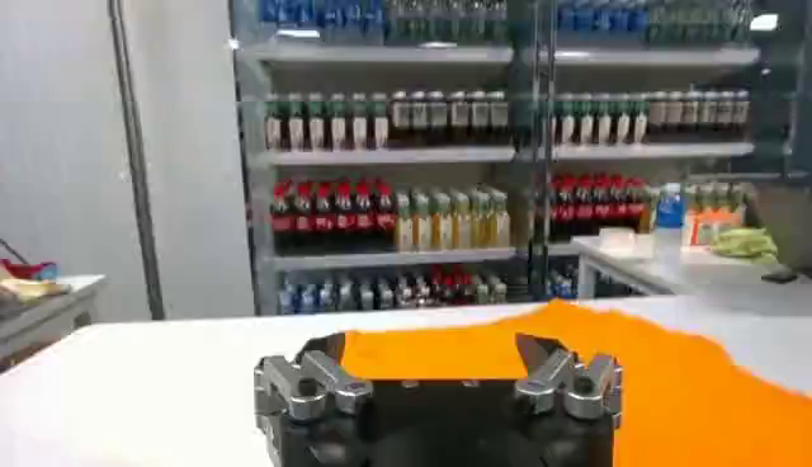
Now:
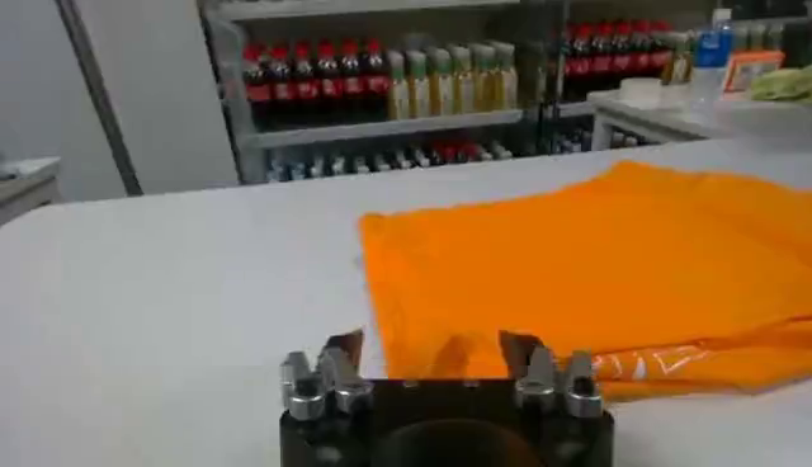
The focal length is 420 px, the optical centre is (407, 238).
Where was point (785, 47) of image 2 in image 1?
[746, 207]
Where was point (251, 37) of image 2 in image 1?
[281, 176]
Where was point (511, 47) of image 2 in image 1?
[504, 195]
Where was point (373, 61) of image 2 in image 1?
[383, 201]
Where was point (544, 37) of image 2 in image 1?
[533, 188]
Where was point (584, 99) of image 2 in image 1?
[568, 242]
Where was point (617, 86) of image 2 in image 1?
[597, 233]
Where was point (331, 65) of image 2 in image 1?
[346, 203]
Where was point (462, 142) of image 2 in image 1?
[460, 274]
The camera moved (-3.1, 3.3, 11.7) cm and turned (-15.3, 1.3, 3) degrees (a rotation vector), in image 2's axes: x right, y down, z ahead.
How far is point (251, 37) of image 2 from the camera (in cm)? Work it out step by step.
In image 1: (281, 176)
Lens distortion: small
With the camera's turn undone = (281, 176) rotated by (15.3, -1.3, -3) degrees = (254, 61)
Disparity in y = 61 - 37 = 24 px
Pixels from centre = 61 - 238 = -177 px
Depth = (focal length × move down - pixels from centre × move ahead) / disparity = (420 × 3.3 - (-177) × 11.7) / 24 = (1386 - (-2070.9)) / 24 = 3456.9 / 24 = 144.0 cm
